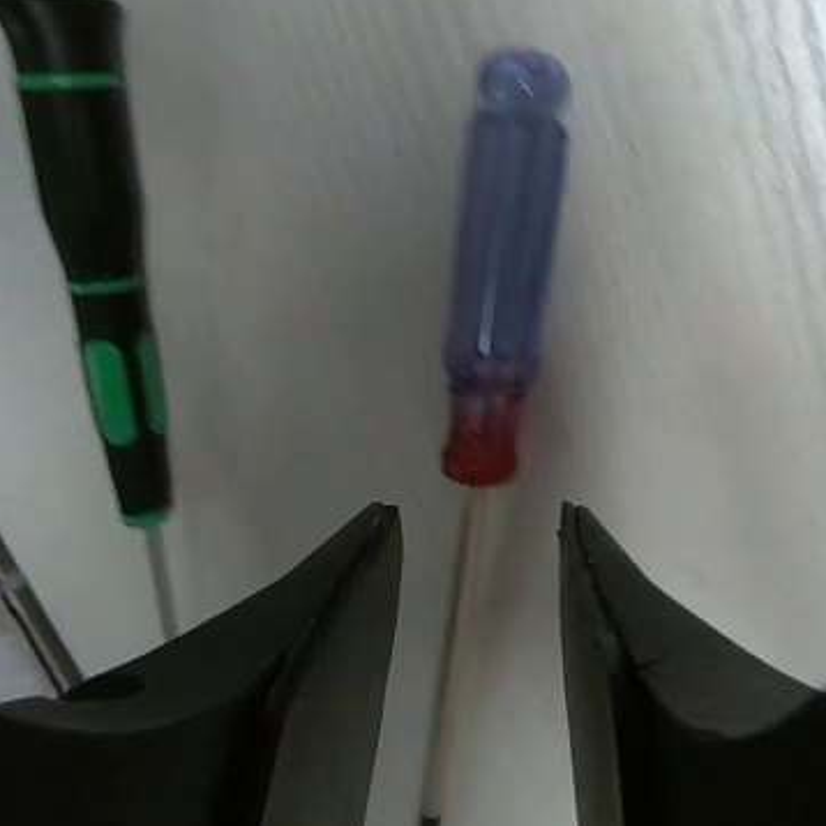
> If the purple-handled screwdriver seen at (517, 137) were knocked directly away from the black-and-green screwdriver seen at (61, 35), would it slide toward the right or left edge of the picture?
right
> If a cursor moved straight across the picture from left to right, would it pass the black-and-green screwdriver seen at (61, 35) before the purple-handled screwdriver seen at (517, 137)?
yes
